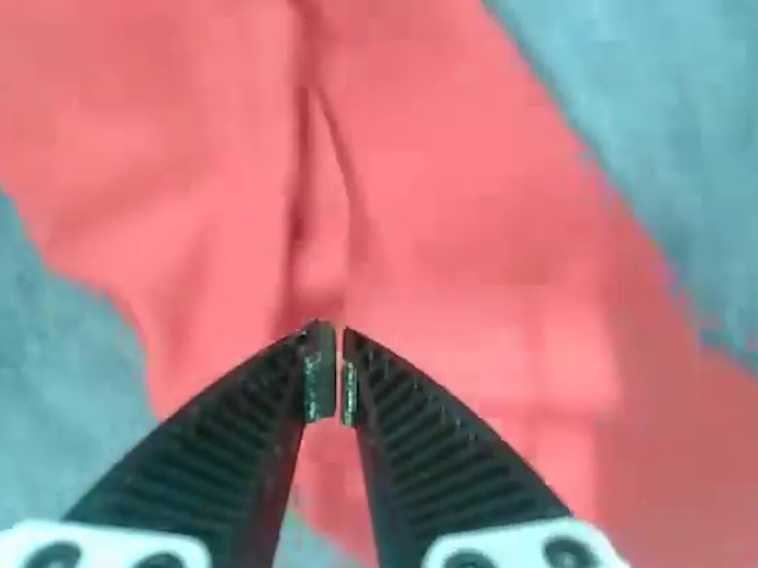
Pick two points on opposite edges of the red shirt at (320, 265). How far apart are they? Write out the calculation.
True size ~ 14.8 cm
Opposite edges: (151, 397), (545, 92)
Apparent size = sqrt((545 - 151)**2 + (397 - 92)**2) = 498 px
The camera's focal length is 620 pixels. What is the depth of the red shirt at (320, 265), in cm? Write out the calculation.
Distance = focal length * true size / apparent size = 620 * 14.8 / 498 = 18.4 cm
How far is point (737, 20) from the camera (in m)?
0.158
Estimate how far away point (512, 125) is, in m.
0.167
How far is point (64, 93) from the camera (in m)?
0.160
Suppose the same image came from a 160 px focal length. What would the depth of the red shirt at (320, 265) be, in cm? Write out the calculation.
Distance = focal length * true size / apparent size = 160 * 14.8 / 498 = 4.8 cm
